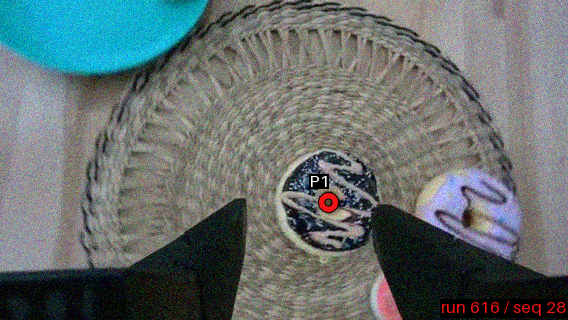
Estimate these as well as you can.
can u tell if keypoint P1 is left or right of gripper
Right.
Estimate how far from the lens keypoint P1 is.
22.0 centimetres.
